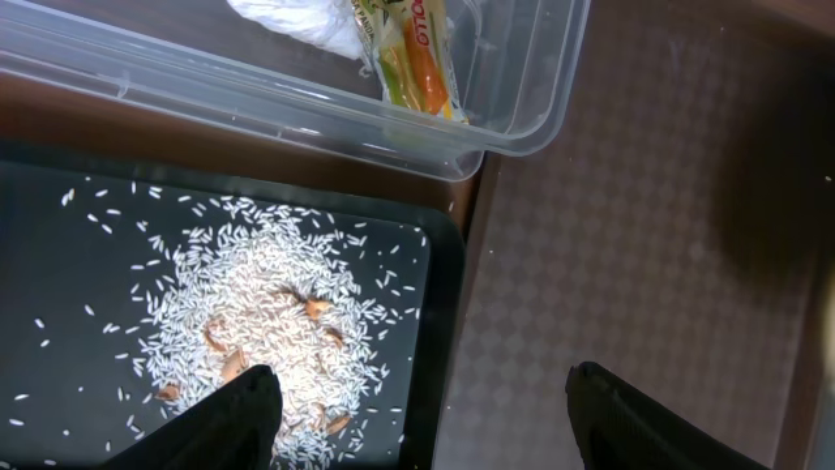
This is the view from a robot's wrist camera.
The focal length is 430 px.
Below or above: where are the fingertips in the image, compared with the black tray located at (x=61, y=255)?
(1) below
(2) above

1

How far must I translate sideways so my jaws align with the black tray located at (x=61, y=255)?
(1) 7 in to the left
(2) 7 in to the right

1

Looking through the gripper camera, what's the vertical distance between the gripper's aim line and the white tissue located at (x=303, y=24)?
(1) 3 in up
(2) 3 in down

1

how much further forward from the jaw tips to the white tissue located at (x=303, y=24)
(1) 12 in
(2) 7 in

2

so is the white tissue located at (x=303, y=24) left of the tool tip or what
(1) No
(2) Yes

2

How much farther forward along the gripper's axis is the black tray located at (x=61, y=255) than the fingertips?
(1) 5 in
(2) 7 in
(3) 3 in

1

